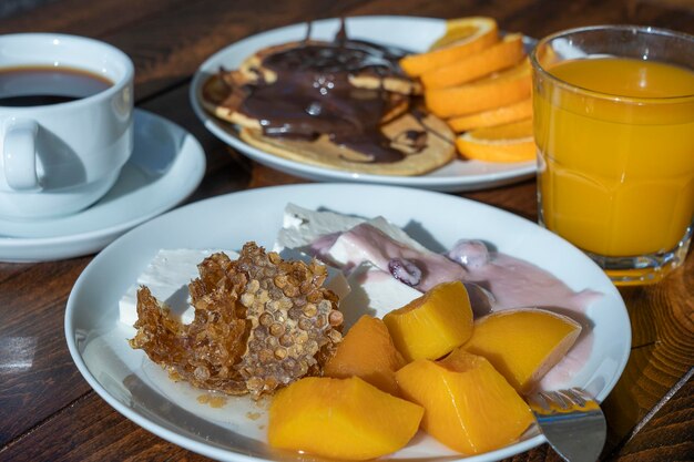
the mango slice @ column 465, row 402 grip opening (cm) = 4
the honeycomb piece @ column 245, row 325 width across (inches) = 3
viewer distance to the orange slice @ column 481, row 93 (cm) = 78
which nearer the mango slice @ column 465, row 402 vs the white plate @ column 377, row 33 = mango slice
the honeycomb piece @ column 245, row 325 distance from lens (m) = 0.57
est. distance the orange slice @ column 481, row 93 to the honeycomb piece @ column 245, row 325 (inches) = 10
